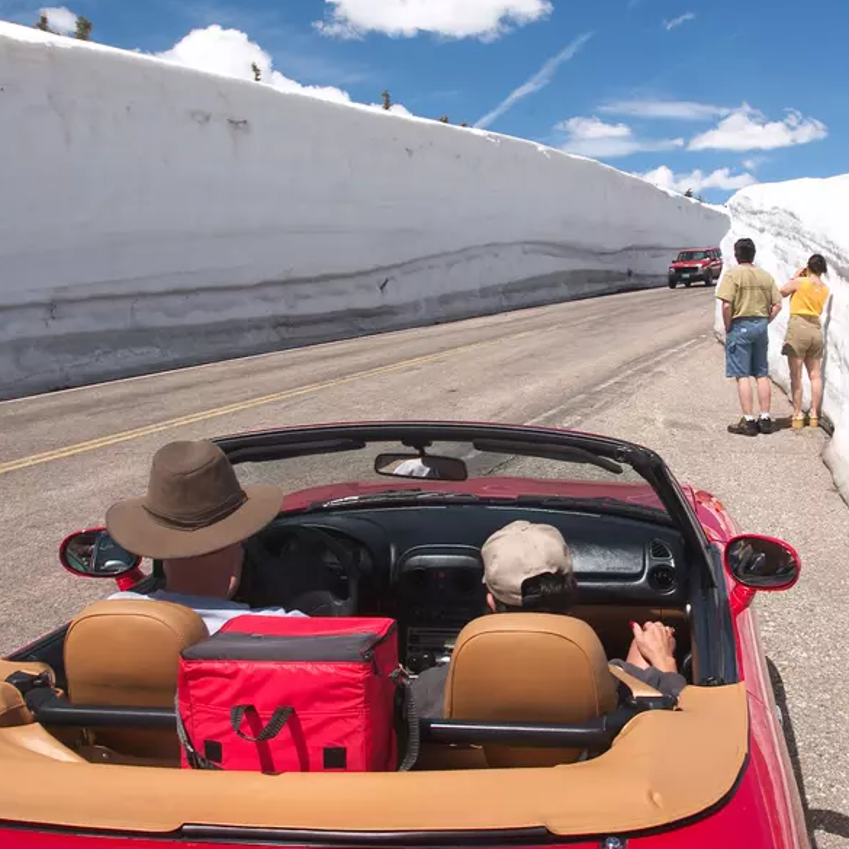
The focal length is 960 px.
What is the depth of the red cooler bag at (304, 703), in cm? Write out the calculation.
Edges: (176, 694), (398, 694)
True size ≈ 37.7 cm
Size in the image = 398 - 176 = 222 px
Distance from the camera = focal length · true size / size in the image = 960 · 37.7 / 222 = 163.0 cm
